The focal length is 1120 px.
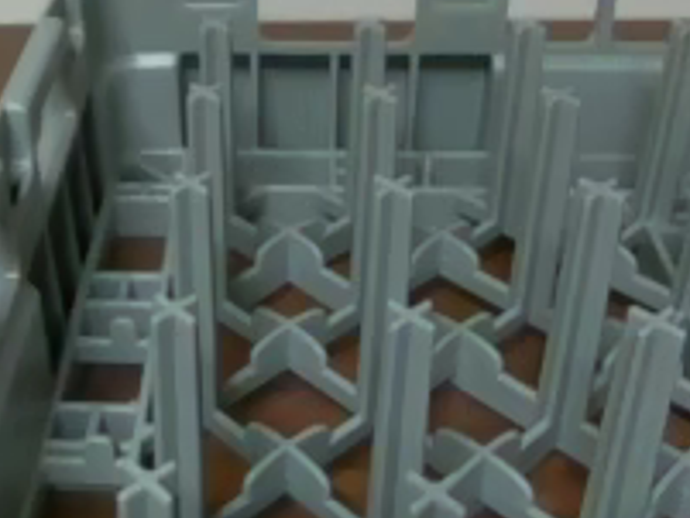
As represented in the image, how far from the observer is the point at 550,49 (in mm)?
425

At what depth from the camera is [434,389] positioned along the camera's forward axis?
1.169 ft

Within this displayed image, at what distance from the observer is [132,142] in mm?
433

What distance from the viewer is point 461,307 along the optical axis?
0.392 m

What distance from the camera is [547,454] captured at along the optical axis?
0.339 metres

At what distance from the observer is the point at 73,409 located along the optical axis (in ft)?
1.067

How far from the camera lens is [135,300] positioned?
38.4 centimetres

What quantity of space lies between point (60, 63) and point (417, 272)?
0.473ft

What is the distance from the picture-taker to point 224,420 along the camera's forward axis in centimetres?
32.8

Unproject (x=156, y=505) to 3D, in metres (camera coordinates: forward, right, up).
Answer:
(0.210, -0.036, -0.046)

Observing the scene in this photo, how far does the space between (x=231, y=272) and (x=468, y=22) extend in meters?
0.124

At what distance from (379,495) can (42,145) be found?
15.6cm

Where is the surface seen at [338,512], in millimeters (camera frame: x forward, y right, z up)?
(300, -3, -66)

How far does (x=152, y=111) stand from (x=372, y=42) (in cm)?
9.3

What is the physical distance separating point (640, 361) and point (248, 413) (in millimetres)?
130

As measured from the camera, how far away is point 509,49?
40.3 centimetres

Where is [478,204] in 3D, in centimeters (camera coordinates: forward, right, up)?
(43.1, 4.8, 2.1)
